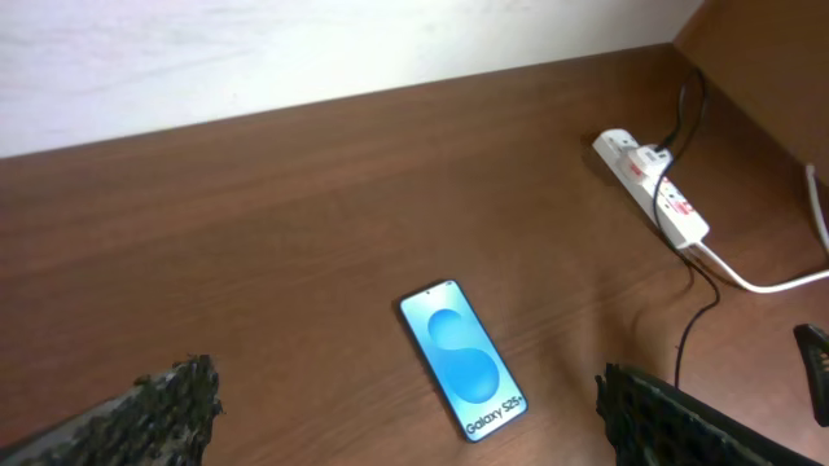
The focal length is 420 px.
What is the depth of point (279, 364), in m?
0.404
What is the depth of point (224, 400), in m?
0.379
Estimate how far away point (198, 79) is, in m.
0.482
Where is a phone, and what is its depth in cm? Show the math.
Position in the image: (482, 392)
Opposite edges: (429, 288), (500, 426)
Size in pixels = √((500 - 429)² + (426 - 288)²) = 155 px
Real size ≈ 15.7 cm
Distance from the camera = focal length · real size / size in pixels = 420 · 15.7 / 155 = 42.5 cm
